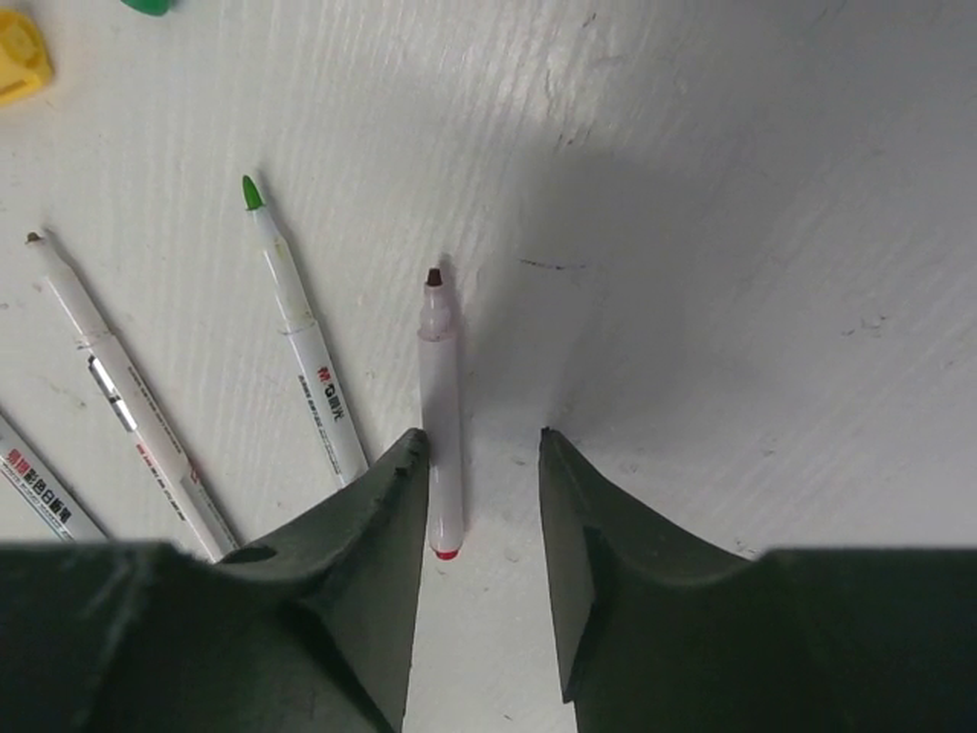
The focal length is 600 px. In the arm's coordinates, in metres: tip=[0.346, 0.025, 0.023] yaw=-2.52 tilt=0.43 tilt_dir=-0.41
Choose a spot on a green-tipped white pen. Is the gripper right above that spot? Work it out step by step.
Green-tipped white pen: at (298, 342)
Going straight down, the gripper lands at: (489, 430)
Error right in the image ~ -0.046 m
Error up in the image ~ 0.023 m
Image right, in the arm's axes = (cos(yaw), sin(yaw)) = (cos(-2.52), sin(-2.52)) = (-0.813, -0.582)
Image up, in the arm's axes = (-sin(yaw), cos(yaw)) = (0.582, -0.813)
Move = error right * image right + error up * image up = -0.046 * (-0.813, -0.582) + 0.023 * (0.582, -0.813) = (0.051, 0.008) m
Goal = tip + move = (0.346, 0.025) + (0.051, 0.008) = (0.397, 0.033) m
Distance to move = sqrt(0.051**2 + 0.008**2) = 0.052 m
Lined up (within 0.02 m)? 0.052 >= 0.02, so no
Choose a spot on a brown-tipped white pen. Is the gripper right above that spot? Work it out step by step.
Brown-tipped white pen: at (113, 406)
Going straight down, the gripper lands at: (489, 430)
Error right in the image ~ -0.109 m
Error up in the image ~ -0.004 m
Image right, in the arm's axes = (cos(yaw), sin(yaw)) = (cos(-2.52), sin(-2.52)) = (-0.813, -0.582)
Image up, in the arm's axes = (-sin(yaw), cos(yaw)) = (0.582, -0.813)
Move = error right * image right + error up * image up = -0.109 * (-0.813, -0.582) + (-0.004) * (0.582, -0.813) = (0.086, 0.067) m
Goal = tip + move = (0.346, 0.025) + (0.086, 0.067) = (0.432, 0.092) m
Distance to move = sqrt(0.086**2 + 0.067**2) = 0.109 m
Lined up (within 0.02 m)? 0.109 >= 0.02, so no
